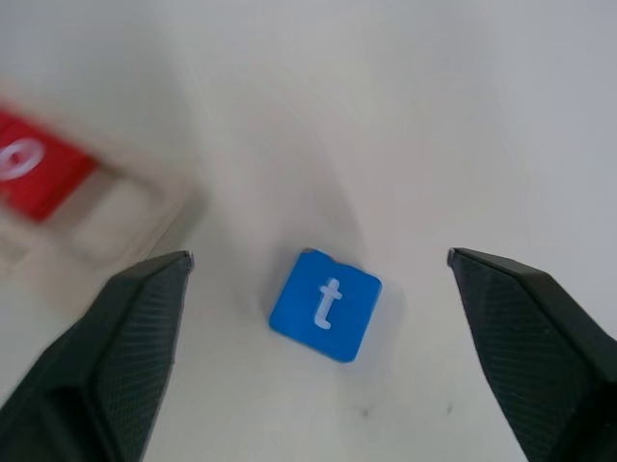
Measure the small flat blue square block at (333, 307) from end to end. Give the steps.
Physical span ≈ 3.2 cm
Edge pixels: (286, 285), (367, 324)
Apparent span = sqrt((367 - 286)^2 + (324 - 285)^2) = 90 px
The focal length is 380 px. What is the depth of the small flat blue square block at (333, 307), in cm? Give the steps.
Distance from the camera = focal length * physical span / apparent span = 380 * 3.2 / 90 = 13.5 cm
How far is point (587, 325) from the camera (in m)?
0.064
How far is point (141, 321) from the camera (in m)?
0.070
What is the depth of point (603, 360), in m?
0.058
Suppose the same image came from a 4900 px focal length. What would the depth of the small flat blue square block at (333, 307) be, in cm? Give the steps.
Distance from the camera = focal length * physical span / apparent span = 4900 * 3.2 / 90 = 174.2 cm
